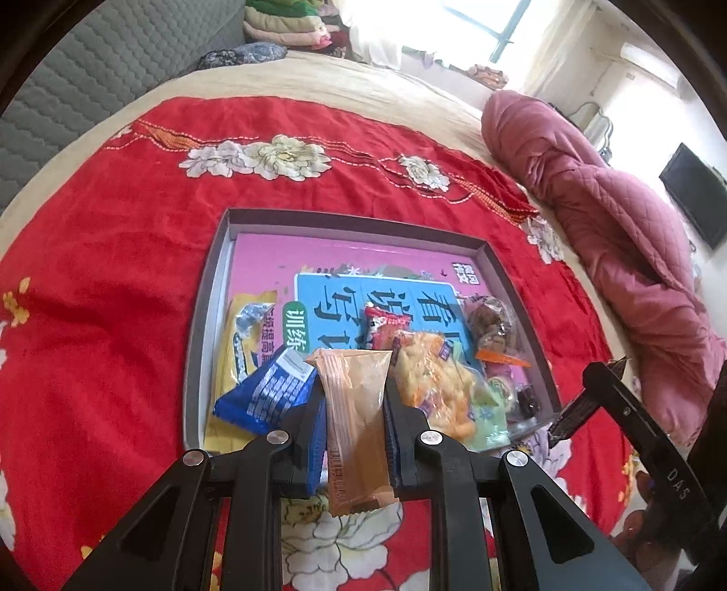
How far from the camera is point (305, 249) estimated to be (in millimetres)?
261

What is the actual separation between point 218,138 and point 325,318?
13.37 inches

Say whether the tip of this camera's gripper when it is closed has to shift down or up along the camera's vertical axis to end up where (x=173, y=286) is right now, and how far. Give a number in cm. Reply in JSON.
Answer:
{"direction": "up", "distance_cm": 5.4}

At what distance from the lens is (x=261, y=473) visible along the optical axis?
6.3 cm

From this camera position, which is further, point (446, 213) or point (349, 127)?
point (349, 127)

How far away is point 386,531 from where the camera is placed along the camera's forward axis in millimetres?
145

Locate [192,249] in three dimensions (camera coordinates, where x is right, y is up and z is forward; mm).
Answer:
(-148, 55, 216)

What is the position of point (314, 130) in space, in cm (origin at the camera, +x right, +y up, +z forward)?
(-7.3, 30.4, 39.9)

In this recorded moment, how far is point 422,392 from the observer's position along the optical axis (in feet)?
0.500

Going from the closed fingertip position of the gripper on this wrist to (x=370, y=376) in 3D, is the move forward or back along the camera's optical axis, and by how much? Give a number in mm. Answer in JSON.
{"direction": "back", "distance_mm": 19}

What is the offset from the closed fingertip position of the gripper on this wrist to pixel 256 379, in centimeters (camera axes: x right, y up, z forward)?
(-5.5, -0.3, 1.4)

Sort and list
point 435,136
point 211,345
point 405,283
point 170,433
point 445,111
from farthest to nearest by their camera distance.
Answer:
point 445,111, point 435,136, point 405,283, point 211,345, point 170,433

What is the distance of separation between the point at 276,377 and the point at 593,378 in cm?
18.9

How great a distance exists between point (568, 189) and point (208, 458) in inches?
32.49

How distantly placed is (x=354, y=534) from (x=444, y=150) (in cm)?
60.4

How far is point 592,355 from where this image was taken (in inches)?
13.16

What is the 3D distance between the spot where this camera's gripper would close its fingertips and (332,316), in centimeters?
10.4

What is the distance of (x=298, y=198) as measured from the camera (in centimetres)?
29.8

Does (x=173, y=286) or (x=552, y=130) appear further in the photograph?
(x=552, y=130)

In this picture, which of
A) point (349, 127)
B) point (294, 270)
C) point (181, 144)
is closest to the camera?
point (294, 270)

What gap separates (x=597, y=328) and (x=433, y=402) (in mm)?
427

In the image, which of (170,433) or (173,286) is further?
(173,286)

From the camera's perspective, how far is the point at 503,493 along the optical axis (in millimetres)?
60

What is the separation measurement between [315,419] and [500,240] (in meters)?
0.386

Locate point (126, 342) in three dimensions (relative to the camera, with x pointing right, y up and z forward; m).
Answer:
(-0.176, -0.024, 0.159)

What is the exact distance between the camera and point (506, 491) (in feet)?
0.186

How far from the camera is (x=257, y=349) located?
0.624 ft
